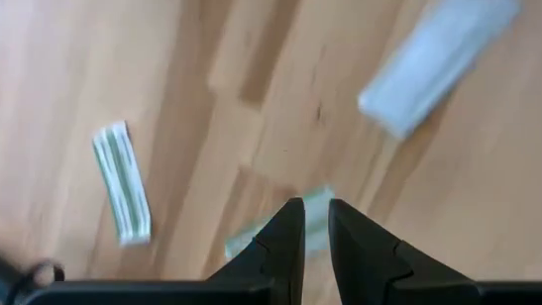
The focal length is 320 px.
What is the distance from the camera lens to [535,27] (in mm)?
154

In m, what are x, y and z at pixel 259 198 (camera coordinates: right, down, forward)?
(-0.008, 0.031, 0.215)

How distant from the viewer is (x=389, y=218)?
18.5 cm

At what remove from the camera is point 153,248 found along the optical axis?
249 mm

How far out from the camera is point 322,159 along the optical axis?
0.648ft

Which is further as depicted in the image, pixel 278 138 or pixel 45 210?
pixel 45 210

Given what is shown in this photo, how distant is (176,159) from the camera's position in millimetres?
236

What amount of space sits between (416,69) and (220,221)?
0.158 m

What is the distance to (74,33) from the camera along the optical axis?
262mm

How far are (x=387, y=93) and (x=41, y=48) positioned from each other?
0.278 m

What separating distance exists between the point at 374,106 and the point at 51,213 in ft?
0.921

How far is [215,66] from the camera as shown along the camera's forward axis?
0.721 feet

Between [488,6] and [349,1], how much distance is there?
0.240ft

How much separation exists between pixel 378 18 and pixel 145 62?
0.537 ft

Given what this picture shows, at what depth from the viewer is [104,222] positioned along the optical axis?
0.264 metres

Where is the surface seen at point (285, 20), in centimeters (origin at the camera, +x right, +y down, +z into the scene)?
(0.9, -8.2, 20.1)

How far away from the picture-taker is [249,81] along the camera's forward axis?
0.695ft

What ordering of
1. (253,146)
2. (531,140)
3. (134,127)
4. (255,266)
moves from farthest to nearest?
(134,127) → (253,146) → (531,140) → (255,266)

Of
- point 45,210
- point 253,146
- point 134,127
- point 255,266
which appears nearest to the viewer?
point 255,266

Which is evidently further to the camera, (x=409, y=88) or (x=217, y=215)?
(x=217, y=215)

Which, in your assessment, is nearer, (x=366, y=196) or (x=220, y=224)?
(x=366, y=196)

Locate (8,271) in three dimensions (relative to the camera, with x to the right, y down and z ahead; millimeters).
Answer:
(-237, 108, 299)

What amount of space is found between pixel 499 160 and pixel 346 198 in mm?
85
